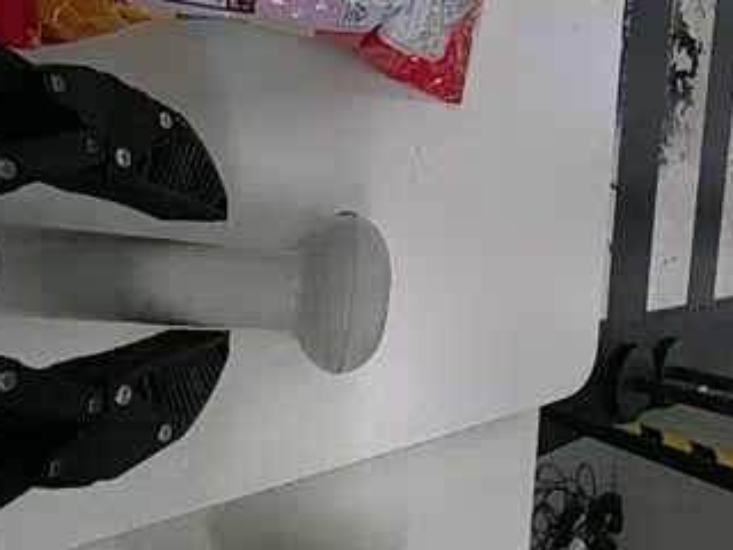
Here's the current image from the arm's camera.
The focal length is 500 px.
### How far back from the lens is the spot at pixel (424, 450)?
15.0 inches

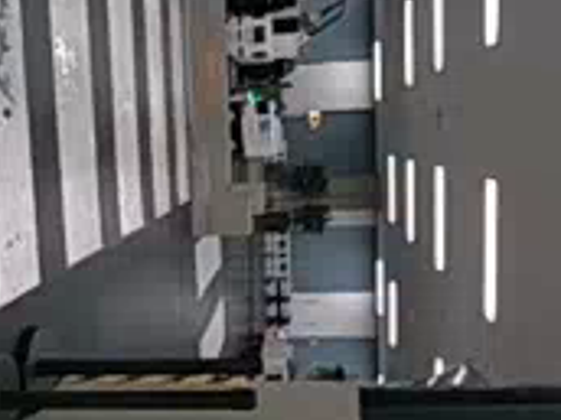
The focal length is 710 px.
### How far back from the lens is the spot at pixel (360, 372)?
560.1 inches

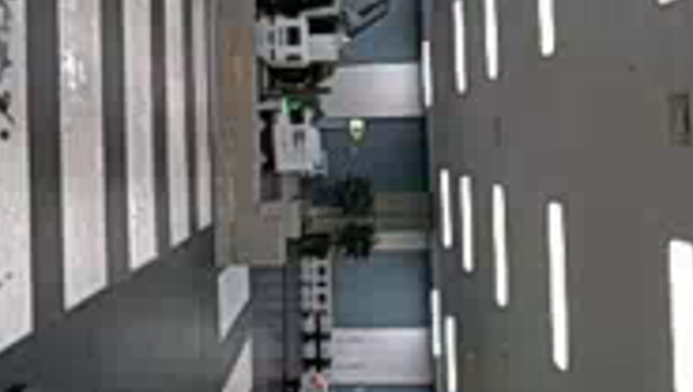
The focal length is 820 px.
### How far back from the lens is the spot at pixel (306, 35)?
368.9 inches

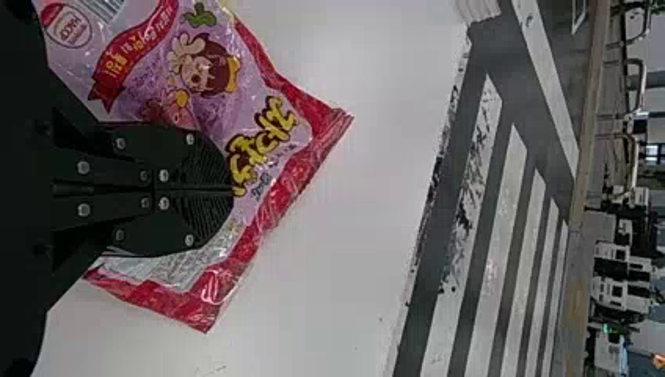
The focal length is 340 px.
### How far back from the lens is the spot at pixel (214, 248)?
8.9 inches

